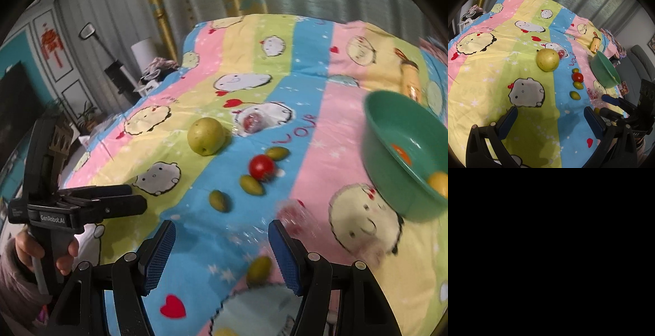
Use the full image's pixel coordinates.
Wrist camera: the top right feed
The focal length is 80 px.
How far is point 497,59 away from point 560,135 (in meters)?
0.21

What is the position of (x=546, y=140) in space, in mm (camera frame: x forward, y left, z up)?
(109, 8, -95)

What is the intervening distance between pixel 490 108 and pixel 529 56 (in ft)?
0.52

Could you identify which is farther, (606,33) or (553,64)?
(606,33)

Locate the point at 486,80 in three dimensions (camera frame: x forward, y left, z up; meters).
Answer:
(0.113, 0.125, 0.007)

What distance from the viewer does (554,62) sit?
172 millimetres

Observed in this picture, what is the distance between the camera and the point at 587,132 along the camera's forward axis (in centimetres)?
14.9

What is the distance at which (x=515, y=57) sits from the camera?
173mm

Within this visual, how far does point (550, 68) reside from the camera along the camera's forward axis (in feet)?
0.59

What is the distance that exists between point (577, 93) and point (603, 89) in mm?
200

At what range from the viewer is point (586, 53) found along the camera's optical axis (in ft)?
1.39

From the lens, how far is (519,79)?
0.15 metres

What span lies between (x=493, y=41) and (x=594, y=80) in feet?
1.30

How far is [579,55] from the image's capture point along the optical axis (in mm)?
357

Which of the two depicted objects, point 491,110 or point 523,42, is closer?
point 491,110

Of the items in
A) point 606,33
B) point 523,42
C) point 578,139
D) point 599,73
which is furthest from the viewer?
point 606,33

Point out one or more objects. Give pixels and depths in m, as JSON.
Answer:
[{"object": "striped cartoon sheet", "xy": [486, 72], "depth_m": 0.121}, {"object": "big yellow-green pear", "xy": [547, 61], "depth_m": 0.168}]

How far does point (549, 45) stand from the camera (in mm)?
274
